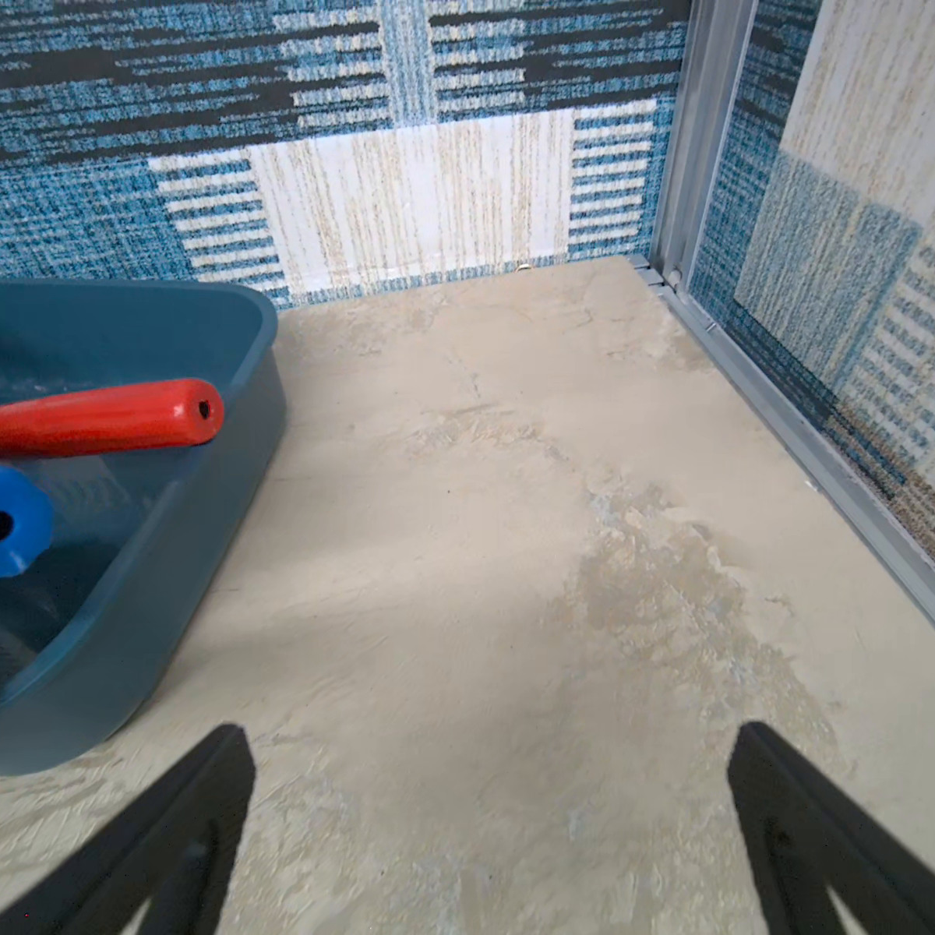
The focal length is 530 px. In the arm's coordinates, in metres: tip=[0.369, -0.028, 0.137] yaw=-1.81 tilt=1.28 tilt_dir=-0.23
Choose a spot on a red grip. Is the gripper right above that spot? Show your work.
Red grip: at (167, 414)
Going straight down, the gripper lands at: (504, 902)
Gap right in the image ≈ -0.130 m
Gap up in the image ≈ 0.128 m
Image right, in the arm's axes = (cos(yaw), sin(yaw)) = (cos(-1.81), sin(-1.81)) = (-0.237, -0.972)
Image up, in the arm's axes = (-sin(yaw), cos(yaw)) = (0.972, -0.237)
Move = gap right × image right + gap up × image up = -0.130 × (-0.237, -0.972) + 0.128 × (0.972, -0.237) = (0.155, 0.096) m
Goal = tip + move = (0.369, -0.028) + (0.155, 0.096) = (0.524, 0.068) m
Distance to move = √(0.155² + 0.096²) = 0.182 m
Lined up (within 0.02 m)? 0.182 ≥ 0.02, so no
